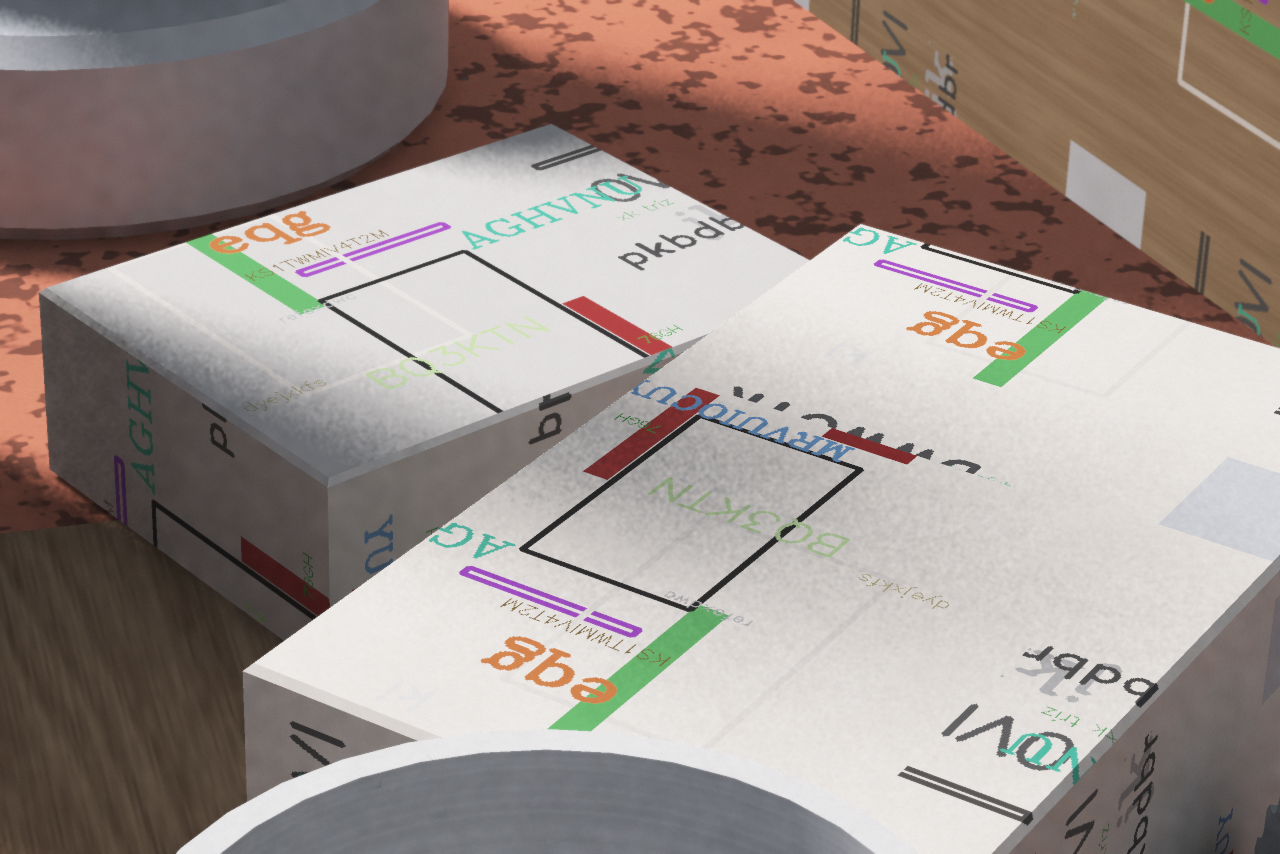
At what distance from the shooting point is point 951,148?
0.616 m

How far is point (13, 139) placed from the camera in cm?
56.4

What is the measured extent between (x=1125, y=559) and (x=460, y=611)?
6.9 cm

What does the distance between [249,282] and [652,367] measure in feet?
0.193

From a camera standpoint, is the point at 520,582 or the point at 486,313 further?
the point at 486,313

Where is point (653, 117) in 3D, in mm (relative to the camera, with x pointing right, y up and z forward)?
(2, 53, 624)

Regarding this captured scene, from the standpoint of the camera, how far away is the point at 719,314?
1.629ft

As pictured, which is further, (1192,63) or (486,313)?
(1192,63)

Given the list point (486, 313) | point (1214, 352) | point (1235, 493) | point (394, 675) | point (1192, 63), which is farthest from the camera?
point (1192, 63)

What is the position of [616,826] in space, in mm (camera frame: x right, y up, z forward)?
(-2, -33, 305)

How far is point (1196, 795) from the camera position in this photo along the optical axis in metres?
0.372

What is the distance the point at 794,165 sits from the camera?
60.9 cm

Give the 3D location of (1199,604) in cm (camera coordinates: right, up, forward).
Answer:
(5.6, -1.8, 36.6)

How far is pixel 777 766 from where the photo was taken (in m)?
0.340

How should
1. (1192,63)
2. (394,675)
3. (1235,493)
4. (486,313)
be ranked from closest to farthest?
(394,675)
(1235,493)
(486,313)
(1192,63)

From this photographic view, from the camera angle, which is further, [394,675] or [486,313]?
[486,313]

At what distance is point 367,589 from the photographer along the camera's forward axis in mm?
365

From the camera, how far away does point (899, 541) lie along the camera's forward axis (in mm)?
376

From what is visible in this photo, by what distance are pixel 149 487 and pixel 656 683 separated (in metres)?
0.156

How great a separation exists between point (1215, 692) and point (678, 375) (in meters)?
0.073

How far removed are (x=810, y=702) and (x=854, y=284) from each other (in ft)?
0.291

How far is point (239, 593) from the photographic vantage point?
1.577ft

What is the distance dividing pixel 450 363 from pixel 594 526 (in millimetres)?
109
